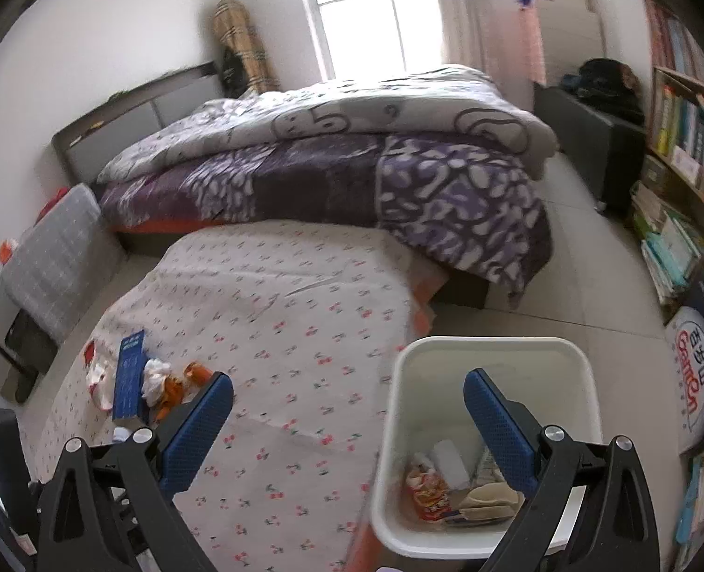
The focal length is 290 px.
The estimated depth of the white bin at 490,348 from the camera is 11.2 inches.
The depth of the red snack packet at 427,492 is 12.7 inches.
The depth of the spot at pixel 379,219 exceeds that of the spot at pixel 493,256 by 2.7 inches.
